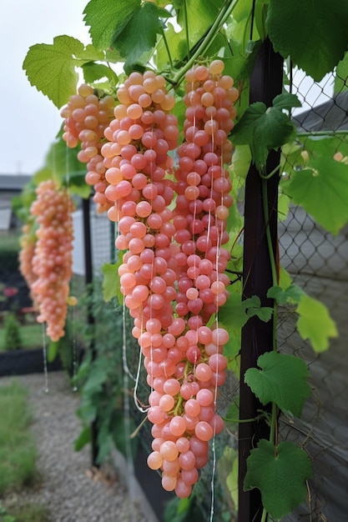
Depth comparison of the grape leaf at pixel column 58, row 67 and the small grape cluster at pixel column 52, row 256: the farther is the small grape cluster.
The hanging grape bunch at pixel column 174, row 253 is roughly 13.1 cm across.
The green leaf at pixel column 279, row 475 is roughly 9.1 cm across.
